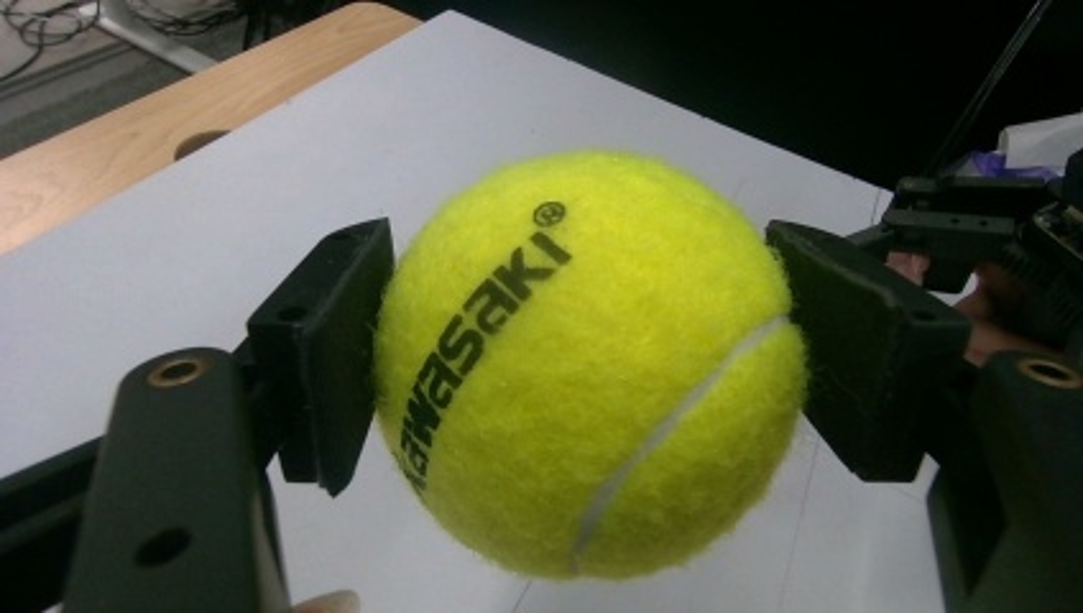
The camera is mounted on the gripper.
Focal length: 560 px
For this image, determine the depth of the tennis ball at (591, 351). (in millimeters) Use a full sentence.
The tennis ball at (591, 351) has a depth from the camera of 71 mm.

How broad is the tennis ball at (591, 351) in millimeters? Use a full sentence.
The tennis ball at (591, 351) has a width of 65 mm.

